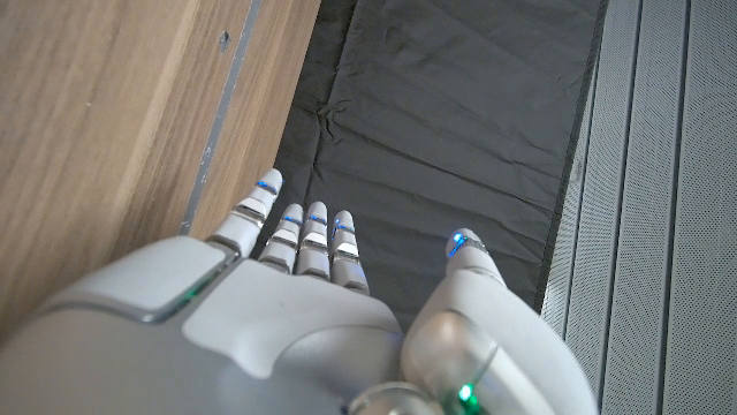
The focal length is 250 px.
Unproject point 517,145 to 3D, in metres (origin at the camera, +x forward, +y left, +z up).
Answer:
(0.778, -0.470, 0.191)

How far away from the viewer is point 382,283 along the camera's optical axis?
0.655 meters

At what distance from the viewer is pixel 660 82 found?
122.9cm

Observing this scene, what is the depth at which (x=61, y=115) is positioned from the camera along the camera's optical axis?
4.09 inches

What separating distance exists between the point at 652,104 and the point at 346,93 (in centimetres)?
158.7

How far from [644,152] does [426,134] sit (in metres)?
1.287

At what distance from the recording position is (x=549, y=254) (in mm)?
801

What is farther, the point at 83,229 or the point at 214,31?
the point at 214,31

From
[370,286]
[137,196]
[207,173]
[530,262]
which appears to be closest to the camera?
[137,196]

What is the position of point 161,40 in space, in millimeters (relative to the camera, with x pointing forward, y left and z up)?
(145, 115, 91)

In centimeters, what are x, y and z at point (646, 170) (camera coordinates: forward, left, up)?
(120.1, -133.1, 19.0)

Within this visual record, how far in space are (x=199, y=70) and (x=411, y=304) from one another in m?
0.638

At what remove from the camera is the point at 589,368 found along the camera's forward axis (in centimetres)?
125.1

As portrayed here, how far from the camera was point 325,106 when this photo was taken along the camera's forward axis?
0.614 meters

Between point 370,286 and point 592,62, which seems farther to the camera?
point 592,62

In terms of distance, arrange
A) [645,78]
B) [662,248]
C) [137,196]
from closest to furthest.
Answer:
[137,196] < [662,248] < [645,78]

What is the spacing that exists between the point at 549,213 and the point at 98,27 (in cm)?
98.2

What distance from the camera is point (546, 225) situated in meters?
0.796

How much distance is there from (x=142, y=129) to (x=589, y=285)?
71.13 inches

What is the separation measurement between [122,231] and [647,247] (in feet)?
5.636

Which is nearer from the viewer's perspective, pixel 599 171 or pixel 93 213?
pixel 93 213

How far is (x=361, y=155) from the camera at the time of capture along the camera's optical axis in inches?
25.21

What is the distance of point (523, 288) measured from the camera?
779mm
